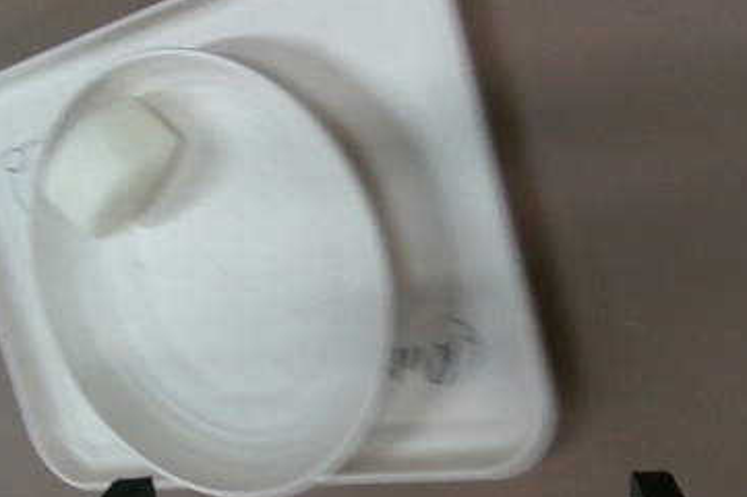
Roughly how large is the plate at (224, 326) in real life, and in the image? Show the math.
Actual size: about 20.7 cm
Edges: (112, 69), (318, 480)
Apparent size = sqrt((318 - 112)^2 + (480 - 69)^2) = 460 px
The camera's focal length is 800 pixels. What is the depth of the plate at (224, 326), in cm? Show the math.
Depth = focal length * actual size / apparent size = 800 * 20.7 / 460 = 36.0 cm
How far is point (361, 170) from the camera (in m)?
0.33
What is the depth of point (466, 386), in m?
0.33
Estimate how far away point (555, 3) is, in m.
0.28
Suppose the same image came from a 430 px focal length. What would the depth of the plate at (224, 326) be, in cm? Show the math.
Depth = focal length * actual size / apparent size = 430 * 20.7 / 460 = 19.4 cm
